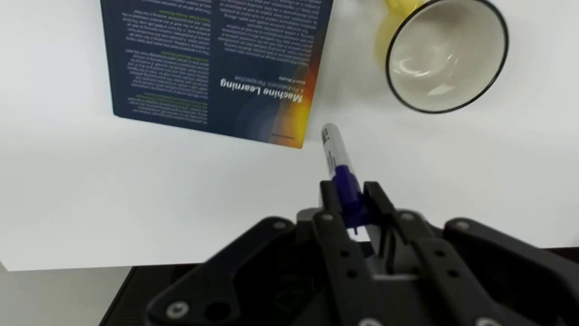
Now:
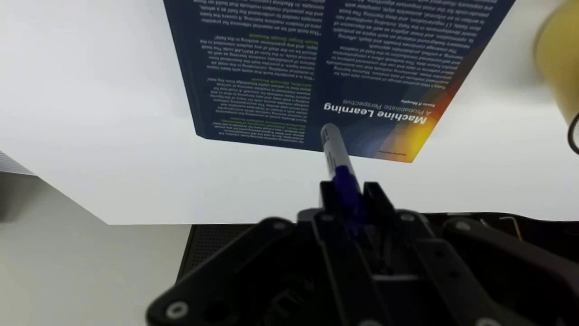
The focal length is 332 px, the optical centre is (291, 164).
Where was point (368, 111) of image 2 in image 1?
[256, 88]
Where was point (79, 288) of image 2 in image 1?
out of view
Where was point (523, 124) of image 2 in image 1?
[390, 129]
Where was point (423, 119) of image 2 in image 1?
[300, 98]
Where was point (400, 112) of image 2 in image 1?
[280, 89]
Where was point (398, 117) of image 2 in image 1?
[280, 94]
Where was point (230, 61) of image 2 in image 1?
[145, 34]
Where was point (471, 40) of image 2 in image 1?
[315, 22]
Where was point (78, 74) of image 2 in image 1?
[20, 64]
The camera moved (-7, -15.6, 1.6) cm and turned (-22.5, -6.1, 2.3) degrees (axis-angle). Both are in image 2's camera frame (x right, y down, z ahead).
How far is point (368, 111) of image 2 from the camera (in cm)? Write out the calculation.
In image 1: (256, 88)
Lens distortion: small
Corrected for the turn = (256, 88) rotated by (22.5, 6.1, -2.3) degrees = (282, -70)
Disparity in y = -70 − 111 = -181 px
Pixels from centre = -70 − 164 = -234 px
Depth = (focal length × move down − pixels from centre × move ahead) / disparity = (332 × (-15.6) − (-234) × 1.6) / (-181) = (-5179.2 − (-374.4)) / (-181) = -4804.8 / (-181) = 26.5 cm
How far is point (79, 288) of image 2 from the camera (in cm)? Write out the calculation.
In image 1: out of view, so can't triangulate
Estimated depth ≈ 91.6 cm
